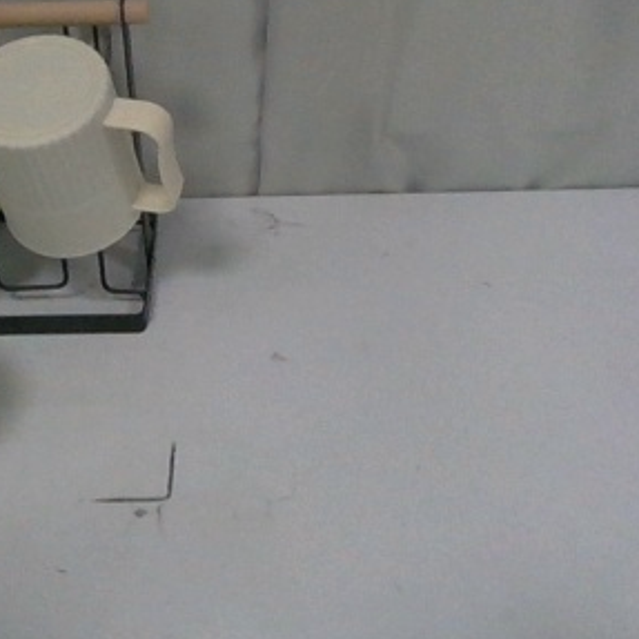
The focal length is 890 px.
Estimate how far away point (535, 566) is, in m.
0.376
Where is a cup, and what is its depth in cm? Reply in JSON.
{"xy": [50, 123], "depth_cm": 41.5}
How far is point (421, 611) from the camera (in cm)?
36.0
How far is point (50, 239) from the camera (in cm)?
47.3
